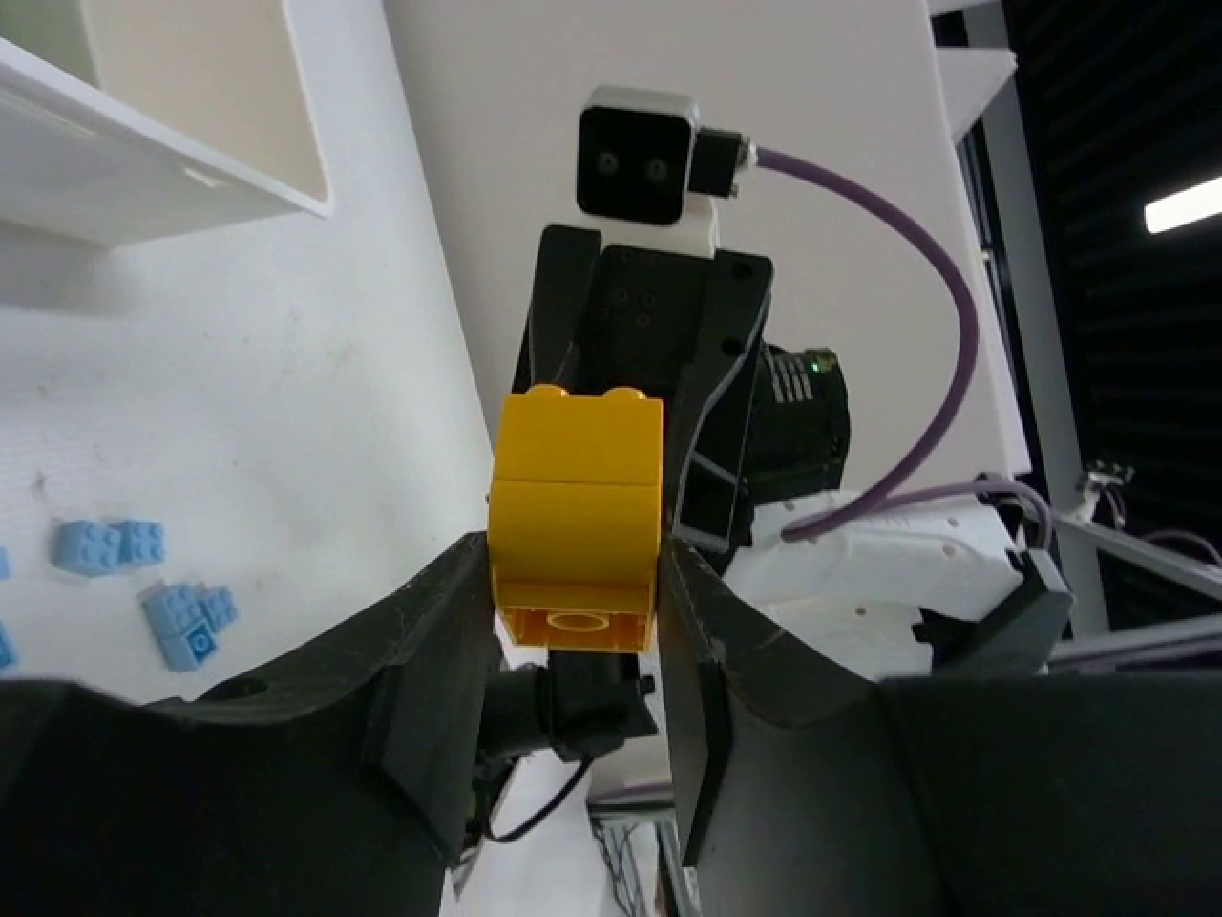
[request] What is the maximum extent of the yellow-orange lego at (575, 501)?
[reply] Maybe 5.7 cm.
[request] Please work out how wide the yellow-orange lego at (575, 501) is.
[reply] It measures about 3.2 cm.
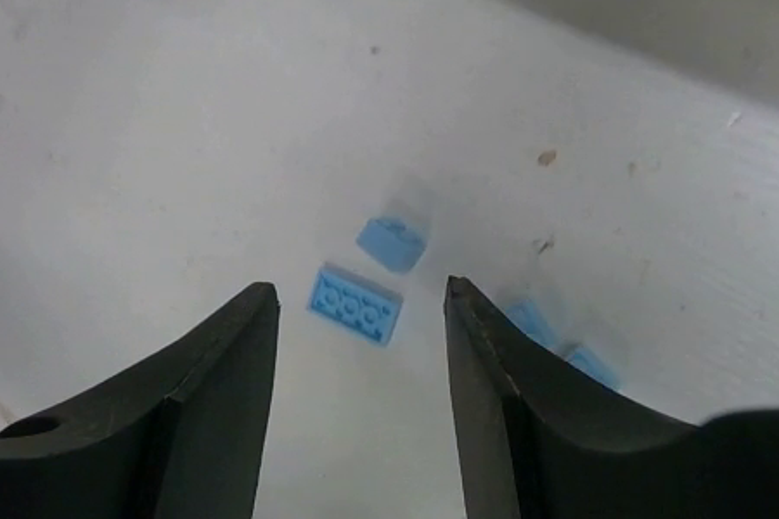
[request] Please work out how wide the small blue brick at (352, 301) is.
[reply] It measures about 1.7 cm.
